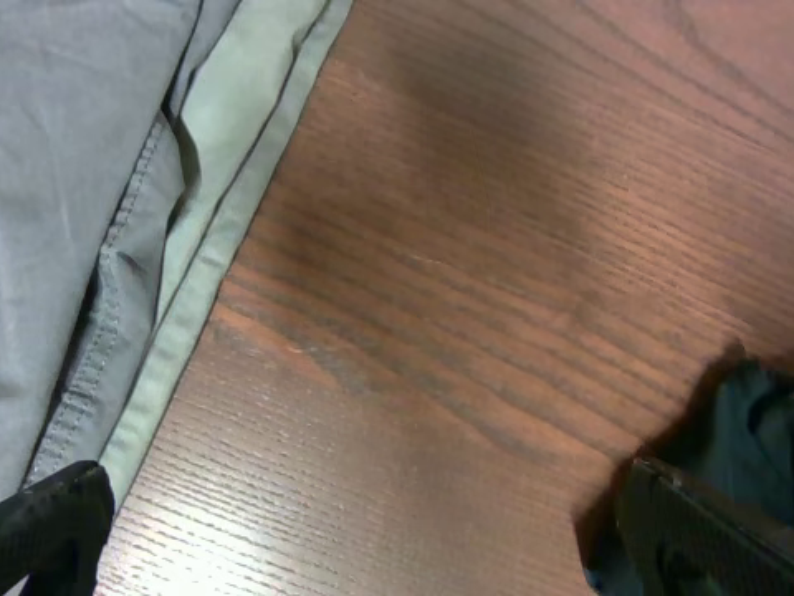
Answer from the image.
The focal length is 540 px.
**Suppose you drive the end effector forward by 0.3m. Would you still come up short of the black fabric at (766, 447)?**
no

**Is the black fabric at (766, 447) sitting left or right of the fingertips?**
right

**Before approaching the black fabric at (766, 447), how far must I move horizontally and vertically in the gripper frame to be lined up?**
right by 0.187m, down by 0.100m

